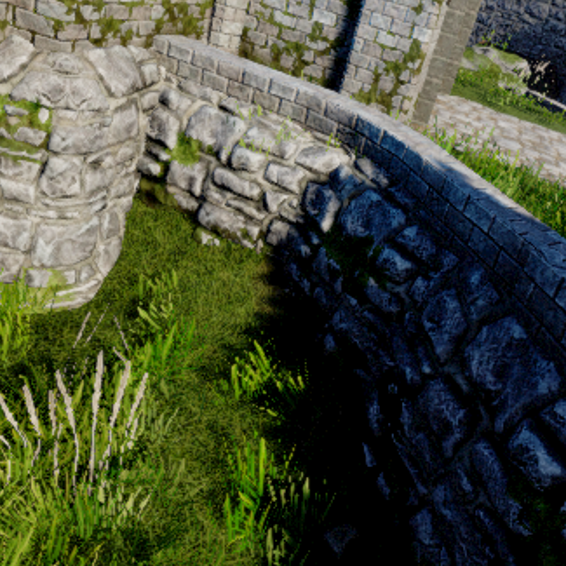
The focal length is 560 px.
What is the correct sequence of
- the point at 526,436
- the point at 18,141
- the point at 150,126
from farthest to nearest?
1. the point at 150,126
2. the point at 18,141
3. the point at 526,436

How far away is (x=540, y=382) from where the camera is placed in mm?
3386

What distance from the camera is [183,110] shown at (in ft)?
20.9

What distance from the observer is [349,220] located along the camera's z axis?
17.0 ft

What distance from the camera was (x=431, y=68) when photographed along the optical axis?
796cm

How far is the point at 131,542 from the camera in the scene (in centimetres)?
449

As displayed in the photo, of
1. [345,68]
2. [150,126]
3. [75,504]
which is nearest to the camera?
[75,504]

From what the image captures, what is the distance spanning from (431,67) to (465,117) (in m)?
2.22

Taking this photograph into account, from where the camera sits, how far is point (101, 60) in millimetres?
5760

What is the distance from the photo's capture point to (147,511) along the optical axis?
15.4 ft

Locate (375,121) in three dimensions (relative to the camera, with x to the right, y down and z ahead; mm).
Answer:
(968, -1702, 5572)

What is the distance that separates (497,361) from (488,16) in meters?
27.7

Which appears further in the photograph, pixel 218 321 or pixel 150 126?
pixel 150 126

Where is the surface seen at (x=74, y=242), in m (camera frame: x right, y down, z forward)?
(-2.08, -0.47, 6.10)

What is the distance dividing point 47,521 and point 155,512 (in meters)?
0.70

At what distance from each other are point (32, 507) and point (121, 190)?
319cm

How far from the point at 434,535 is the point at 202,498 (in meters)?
1.85

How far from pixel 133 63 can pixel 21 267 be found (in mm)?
2408

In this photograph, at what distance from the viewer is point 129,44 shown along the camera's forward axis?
627 centimetres

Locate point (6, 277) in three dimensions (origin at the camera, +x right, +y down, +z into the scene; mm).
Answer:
(-2659, -130, 6041)

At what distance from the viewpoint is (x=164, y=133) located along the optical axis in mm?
6362

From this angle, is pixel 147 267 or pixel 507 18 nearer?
pixel 147 267

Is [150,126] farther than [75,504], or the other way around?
[150,126]
